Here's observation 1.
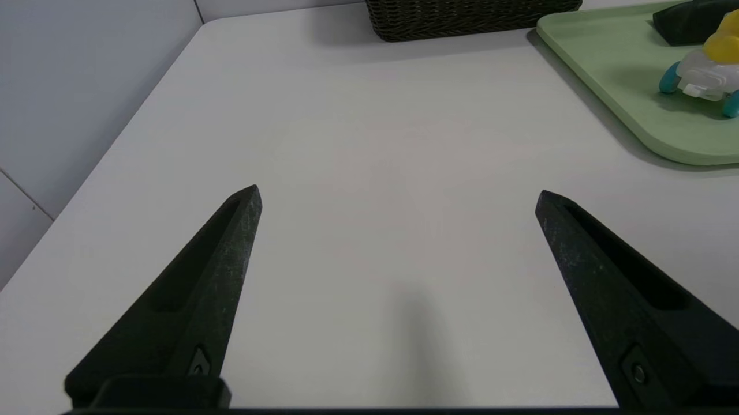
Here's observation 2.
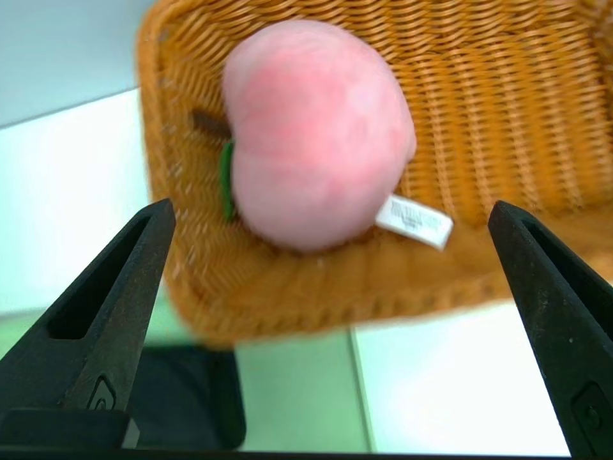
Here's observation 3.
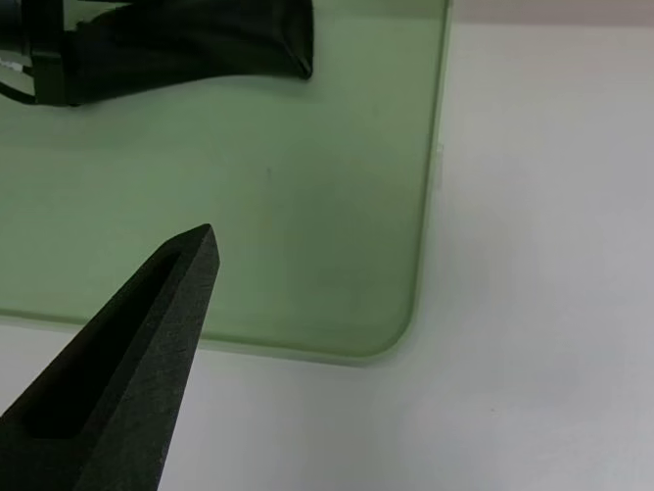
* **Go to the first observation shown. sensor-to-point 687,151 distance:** 9.5 inches
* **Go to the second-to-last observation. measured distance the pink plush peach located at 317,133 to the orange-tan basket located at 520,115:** 5.8 inches
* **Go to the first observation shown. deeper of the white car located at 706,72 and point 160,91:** point 160,91
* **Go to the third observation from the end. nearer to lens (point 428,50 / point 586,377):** point 586,377
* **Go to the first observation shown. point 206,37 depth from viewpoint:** 20.1 inches
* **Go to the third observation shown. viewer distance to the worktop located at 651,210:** 14.0 inches
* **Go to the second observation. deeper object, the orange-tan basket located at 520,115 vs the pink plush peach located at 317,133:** the orange-tan basket
